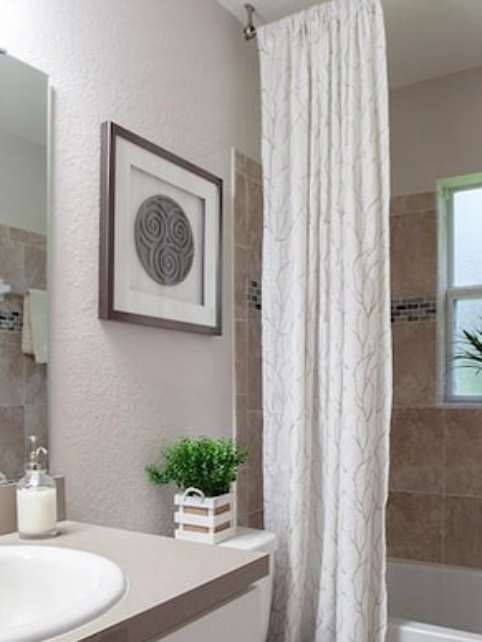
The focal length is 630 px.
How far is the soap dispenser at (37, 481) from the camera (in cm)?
130.7
